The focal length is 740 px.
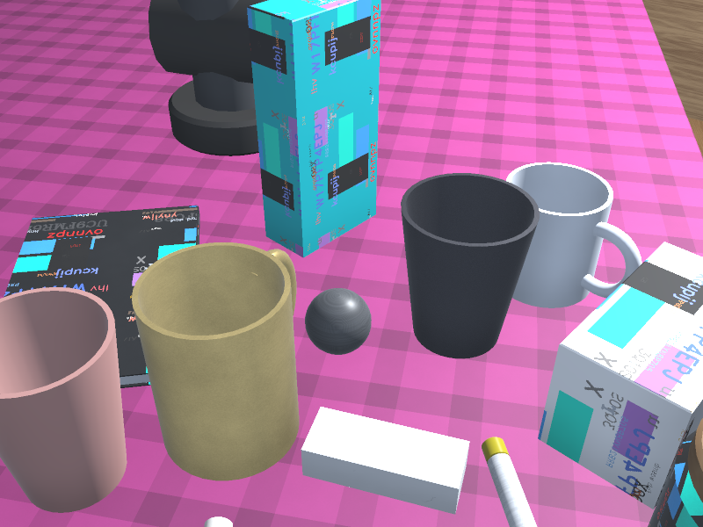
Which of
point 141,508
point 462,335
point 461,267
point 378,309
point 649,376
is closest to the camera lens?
point 649,376

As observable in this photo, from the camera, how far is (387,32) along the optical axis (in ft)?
3.19

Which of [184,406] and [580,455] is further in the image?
[580,455]

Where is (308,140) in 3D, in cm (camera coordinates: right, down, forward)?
(-3.0, -8.6, 51.3)

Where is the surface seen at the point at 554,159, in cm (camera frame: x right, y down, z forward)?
(19.0, -9.8, 69.3)

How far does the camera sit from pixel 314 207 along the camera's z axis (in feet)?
1.80

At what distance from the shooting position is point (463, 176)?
1.554ft

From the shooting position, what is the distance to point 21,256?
0.55 meters

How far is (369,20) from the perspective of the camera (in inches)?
20.07

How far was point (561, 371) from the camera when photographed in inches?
15.26

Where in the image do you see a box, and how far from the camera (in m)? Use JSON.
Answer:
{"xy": [633, 377], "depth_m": 0.360}

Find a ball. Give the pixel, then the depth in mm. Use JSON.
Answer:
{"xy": [337, 321], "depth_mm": 453}

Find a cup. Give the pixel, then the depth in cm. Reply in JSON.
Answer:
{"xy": [67, 415], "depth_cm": 33.8}

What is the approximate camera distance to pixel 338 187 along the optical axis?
562 mm

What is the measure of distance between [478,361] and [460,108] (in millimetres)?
384

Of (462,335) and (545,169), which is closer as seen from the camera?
(462,335)

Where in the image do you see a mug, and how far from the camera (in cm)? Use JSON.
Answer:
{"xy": [568, 235], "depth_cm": 48.2}

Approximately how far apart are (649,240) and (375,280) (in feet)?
0.74

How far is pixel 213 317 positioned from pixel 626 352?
227 millimetres

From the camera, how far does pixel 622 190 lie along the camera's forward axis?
0.65 meters

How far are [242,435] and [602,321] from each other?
199mm
